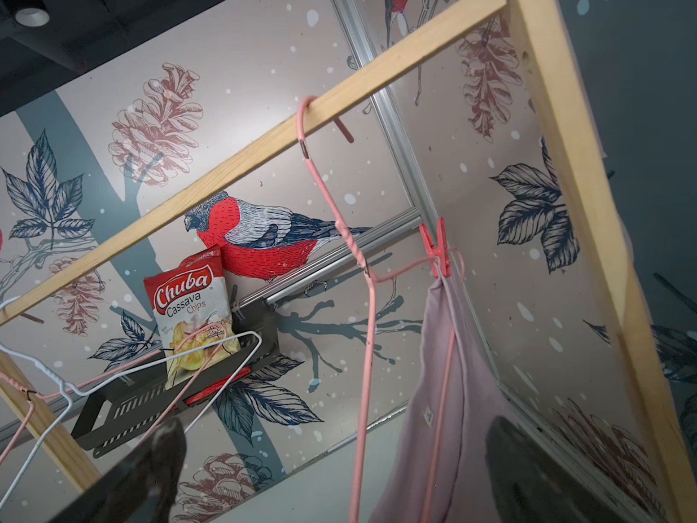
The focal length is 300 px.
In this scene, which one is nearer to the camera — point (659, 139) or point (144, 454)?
point (144, 454)

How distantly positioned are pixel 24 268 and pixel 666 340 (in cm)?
104.5

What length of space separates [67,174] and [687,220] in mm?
916

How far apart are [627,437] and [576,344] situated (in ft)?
0.43

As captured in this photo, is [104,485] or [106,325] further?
[106,325]

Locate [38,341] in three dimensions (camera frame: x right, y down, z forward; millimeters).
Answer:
(-689, 166, 635)

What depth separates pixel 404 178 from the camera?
68.7cm

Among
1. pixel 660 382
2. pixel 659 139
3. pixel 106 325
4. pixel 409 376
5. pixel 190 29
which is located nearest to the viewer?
pixel 660 382

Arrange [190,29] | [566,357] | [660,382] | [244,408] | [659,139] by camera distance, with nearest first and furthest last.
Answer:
[660,382] → [659,139] → [566,357] → [190,29] → [244,408]

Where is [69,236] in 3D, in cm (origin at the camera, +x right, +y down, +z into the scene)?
(-59.6, -5.0, 61.1)

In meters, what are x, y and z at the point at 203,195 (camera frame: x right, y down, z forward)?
(-0.098, -0.041, 0.197)

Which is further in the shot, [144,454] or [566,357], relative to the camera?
[566,357]

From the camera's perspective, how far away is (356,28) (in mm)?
598

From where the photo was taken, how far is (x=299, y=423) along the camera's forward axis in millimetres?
792

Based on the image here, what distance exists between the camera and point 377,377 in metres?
0.81

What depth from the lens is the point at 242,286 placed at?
70.0 cm

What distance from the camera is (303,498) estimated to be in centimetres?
67.4

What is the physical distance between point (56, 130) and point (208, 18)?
1.201ft

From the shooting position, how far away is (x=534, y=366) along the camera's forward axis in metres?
0.59

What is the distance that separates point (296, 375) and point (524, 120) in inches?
27.18

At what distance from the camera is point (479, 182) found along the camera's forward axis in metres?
0.47

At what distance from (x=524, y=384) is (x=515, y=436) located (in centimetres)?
69.1

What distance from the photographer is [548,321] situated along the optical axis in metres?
0.48
